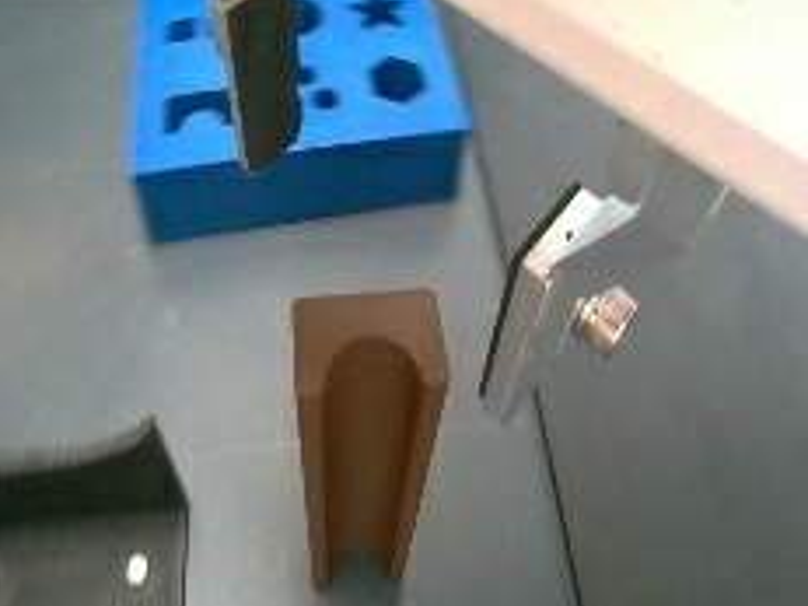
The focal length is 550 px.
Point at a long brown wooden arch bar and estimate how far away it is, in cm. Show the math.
Position in the image: (372, 369)
Endpoints: (303, 445), (436, 433)
Span in the image = √((436 - 303)² + (445 - 433)²) = 134 px
Real span ≈ 4.5 cm
Distance = focal length · real span / span in the image = 550 · 4.5 / 134 = 18.5 cm
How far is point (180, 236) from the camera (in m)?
0.388
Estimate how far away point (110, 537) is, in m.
0.290
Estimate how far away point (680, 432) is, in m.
0.263
